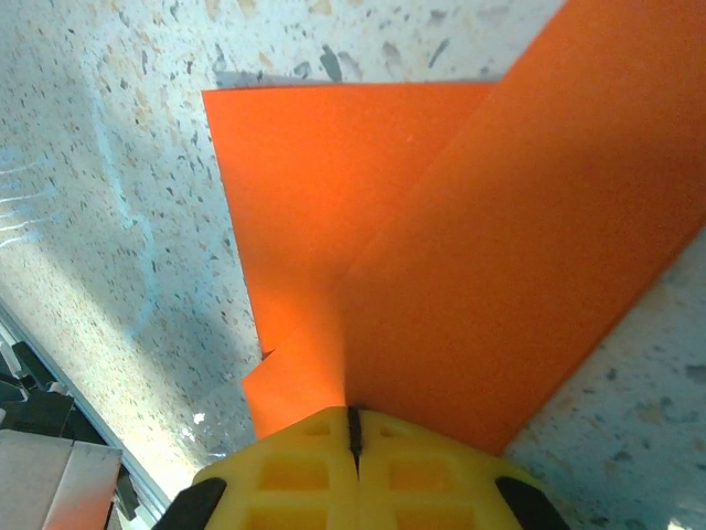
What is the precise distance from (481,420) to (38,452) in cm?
8.0

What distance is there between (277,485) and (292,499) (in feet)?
0.039

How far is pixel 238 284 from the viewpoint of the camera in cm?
10.4

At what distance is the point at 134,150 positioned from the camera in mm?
112

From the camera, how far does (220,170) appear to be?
0.295 feet

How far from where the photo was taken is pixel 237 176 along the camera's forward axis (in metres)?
0.087

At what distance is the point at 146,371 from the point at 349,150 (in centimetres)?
16.2

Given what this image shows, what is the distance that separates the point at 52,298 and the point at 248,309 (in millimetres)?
214

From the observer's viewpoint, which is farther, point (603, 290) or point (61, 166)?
point (61, 166)

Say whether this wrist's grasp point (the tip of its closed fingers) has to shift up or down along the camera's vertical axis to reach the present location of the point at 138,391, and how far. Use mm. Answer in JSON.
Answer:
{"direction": "down", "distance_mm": 24}

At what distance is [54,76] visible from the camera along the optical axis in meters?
0.127

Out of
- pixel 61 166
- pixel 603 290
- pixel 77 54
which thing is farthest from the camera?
pixel 61 166

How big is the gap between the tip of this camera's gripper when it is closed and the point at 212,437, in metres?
0.093

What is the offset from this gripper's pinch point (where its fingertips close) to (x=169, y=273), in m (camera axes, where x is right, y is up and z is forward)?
(-0.057, 0.033, 0.035)

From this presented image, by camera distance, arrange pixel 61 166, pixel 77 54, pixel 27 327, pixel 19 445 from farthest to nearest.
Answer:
pixel 27 327
pixel 61 166
pixel 77 54
pixel 19 445

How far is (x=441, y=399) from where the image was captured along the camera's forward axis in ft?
0.242

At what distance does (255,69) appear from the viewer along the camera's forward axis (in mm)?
72

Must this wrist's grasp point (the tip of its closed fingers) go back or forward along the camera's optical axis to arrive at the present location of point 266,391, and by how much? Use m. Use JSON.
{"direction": "forward", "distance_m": 0.021}

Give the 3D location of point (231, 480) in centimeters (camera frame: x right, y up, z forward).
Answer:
(-1.8, -3.1, 6.3)

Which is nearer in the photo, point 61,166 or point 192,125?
point 192,125

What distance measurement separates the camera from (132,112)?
105 millimetres

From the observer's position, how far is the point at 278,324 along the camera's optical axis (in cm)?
9.9

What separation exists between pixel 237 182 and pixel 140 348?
121 millimetres

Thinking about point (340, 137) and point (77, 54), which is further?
point (77, 54)

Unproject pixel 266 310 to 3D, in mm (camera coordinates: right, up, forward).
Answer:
(-20, -10, 100)

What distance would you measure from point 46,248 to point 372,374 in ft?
0.686

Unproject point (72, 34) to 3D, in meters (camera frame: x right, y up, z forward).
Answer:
(-0.072, 0.060, 0.110)
